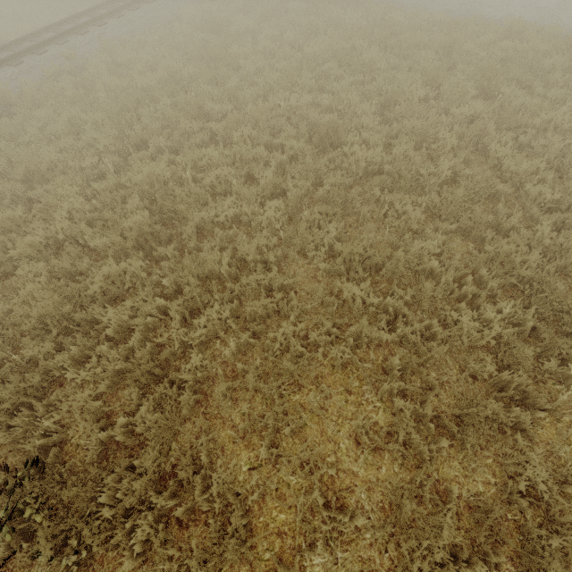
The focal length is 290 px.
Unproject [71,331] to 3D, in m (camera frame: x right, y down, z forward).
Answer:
(-3.48, 0.73, 4.64)

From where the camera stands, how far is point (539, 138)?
18.2ft

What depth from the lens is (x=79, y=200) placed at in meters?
5.73

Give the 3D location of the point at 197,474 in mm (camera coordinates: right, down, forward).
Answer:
(-1057, 2237, 3400)

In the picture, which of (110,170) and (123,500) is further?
(110,170)

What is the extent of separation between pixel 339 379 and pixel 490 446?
1847mm

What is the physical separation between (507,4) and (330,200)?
1318cm

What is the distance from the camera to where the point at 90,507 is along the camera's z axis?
10.2ft

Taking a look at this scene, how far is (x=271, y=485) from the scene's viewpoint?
314cm

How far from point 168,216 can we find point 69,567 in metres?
5.22

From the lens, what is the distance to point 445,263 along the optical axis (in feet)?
15.0

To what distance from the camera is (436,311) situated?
4105 mm

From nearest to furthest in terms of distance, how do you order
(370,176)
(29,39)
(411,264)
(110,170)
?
(411,264), (370,176), (110,170), (29,39)

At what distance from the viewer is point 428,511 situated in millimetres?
3066

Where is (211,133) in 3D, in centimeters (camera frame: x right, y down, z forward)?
(-196, -400, 750)

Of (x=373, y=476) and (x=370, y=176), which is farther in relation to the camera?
(x=370, y=176)

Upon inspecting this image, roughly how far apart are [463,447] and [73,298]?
5.86 meters

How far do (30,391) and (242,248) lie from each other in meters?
3.55

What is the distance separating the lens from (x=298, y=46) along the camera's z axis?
33.8ft

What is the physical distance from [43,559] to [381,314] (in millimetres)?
4605

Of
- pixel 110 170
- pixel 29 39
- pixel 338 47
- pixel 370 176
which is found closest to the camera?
pixel 370 176

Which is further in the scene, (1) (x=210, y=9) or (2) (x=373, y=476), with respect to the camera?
(1) (x=210, y=9)

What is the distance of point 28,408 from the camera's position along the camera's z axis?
3.92 meters
